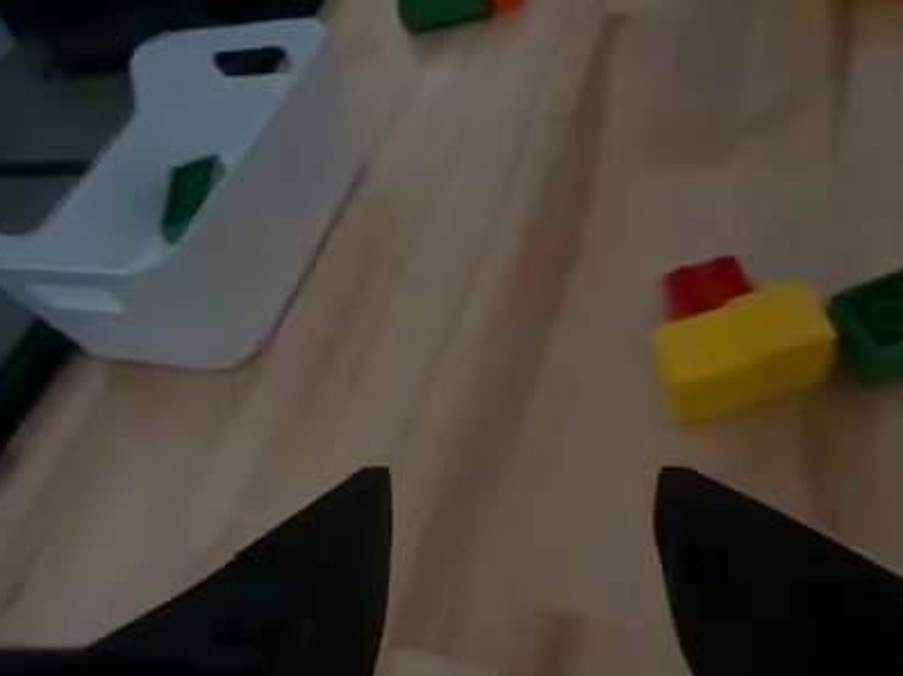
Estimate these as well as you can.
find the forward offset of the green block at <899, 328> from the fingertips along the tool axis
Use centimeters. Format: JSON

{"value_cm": 16.4}

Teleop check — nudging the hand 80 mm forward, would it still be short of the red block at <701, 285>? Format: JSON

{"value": true}

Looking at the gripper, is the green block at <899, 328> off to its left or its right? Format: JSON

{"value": "right"}

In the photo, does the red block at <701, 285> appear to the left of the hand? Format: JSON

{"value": false}

